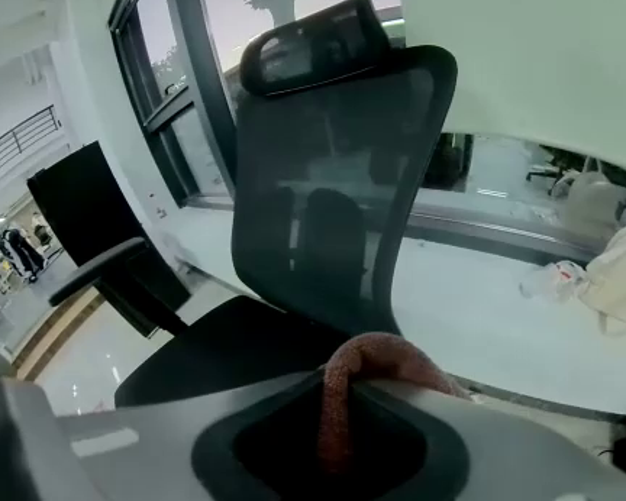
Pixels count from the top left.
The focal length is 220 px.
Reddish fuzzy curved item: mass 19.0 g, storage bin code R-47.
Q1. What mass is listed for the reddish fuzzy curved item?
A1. 19.0 g

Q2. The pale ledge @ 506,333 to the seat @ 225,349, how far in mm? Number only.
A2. 658

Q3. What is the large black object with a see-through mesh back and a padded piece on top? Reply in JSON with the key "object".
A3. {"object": "office chair"}

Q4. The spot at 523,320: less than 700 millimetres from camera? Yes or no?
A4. yes

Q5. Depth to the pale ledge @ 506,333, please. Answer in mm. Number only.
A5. 369

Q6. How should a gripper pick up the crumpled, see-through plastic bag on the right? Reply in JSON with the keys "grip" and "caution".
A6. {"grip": "pinch a gathered fold of the plastic lightly", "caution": "lift slowly so the thin plastic does not tear or spill anything inside"}

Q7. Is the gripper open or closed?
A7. The gripper's jaws can't be made out clearly, so it isn't possible to tell.

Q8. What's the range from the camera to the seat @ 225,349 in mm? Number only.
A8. 463

